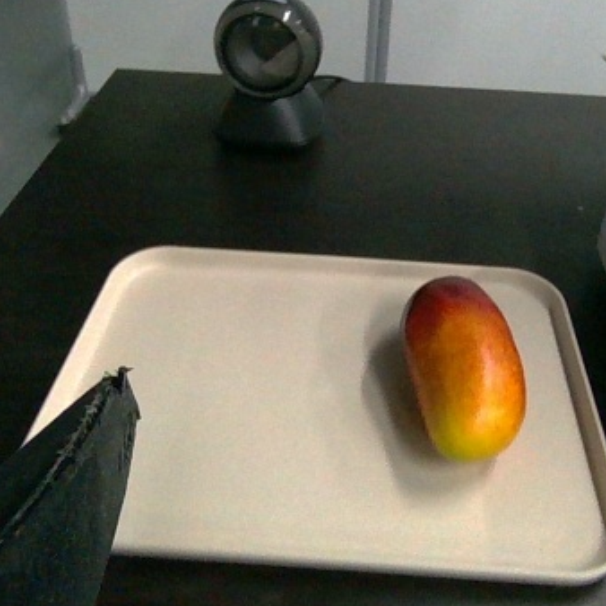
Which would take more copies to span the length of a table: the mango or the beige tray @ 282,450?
the mango
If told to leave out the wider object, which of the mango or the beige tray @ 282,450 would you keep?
the mango
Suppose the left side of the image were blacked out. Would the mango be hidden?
no
